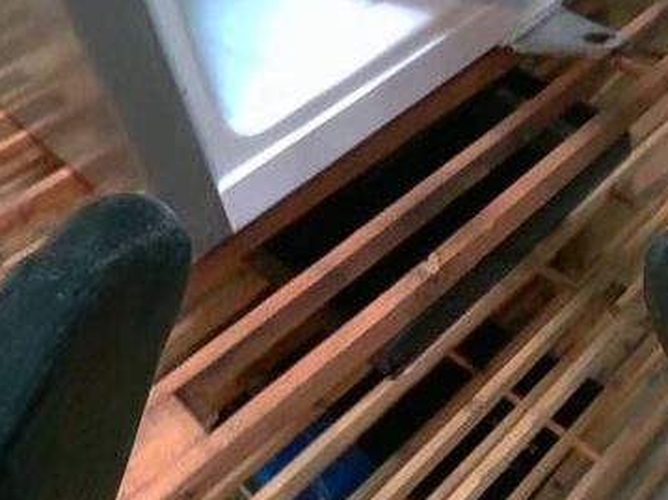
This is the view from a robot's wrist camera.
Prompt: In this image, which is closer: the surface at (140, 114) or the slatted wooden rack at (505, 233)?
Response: When the surface at (140, 114) and the slatted wooden rack at (505, 233) are compared by distance to the camera, the closer is the surface at (140, 114).

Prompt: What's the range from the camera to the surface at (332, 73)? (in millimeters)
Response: From the lens, the surface at (332, 73) is about 310 millimeters away.

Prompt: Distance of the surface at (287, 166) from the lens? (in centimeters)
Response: Along the camera's viewing axis, the surface at (287, 166) is 30.3 centimeters out.

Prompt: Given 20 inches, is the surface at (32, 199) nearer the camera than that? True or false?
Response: True

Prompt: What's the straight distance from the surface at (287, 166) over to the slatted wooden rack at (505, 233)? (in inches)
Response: The slatted wooden rack at (505, 233) lies at a distance from the surface at (287, 166) of about 3.5 inches.

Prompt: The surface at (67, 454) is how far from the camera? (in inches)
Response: Relative to the camera, the surface at (67, 454) sits at a depth of 2.8 inches.

